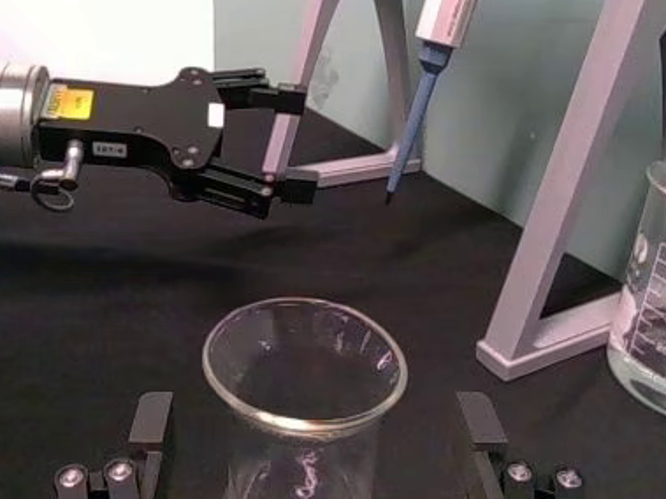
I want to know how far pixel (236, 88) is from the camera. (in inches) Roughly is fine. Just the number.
16
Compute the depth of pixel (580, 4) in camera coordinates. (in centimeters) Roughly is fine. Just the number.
49
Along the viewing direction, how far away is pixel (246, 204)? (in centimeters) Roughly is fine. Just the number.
35
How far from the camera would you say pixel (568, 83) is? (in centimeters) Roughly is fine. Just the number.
51
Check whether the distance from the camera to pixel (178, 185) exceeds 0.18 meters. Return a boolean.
true
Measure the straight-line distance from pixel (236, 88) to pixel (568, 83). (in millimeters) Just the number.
259
